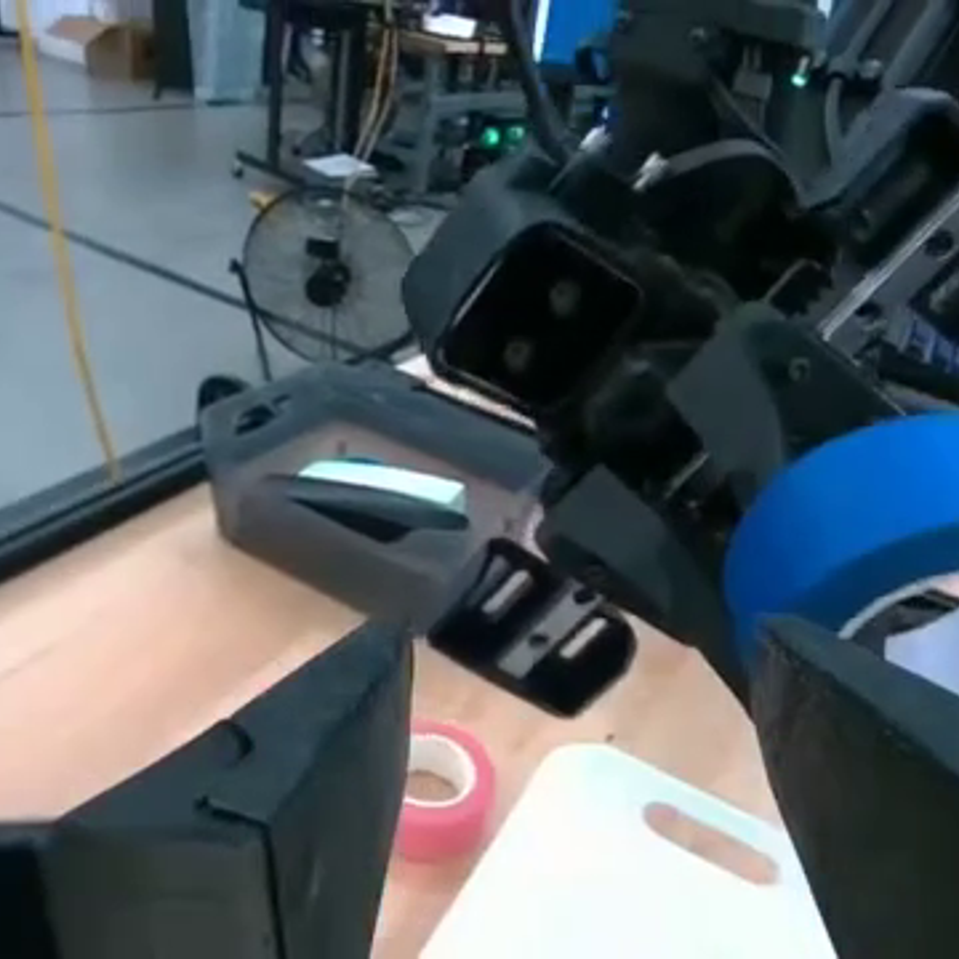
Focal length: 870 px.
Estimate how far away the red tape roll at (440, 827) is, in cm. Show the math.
Actual size: about 6.1 cm
Opposite edges: (438, 859), (457, 727)
Size in the image = sqrt((457 - 438)^2 + (859 - 727)^2) = 133 px
Depth = focal length * actual size / size in the image = 870 * 6.1 / 133 = 39.9 cm
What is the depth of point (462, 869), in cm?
38.6
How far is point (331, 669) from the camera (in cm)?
8.8
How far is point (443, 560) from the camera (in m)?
0.484
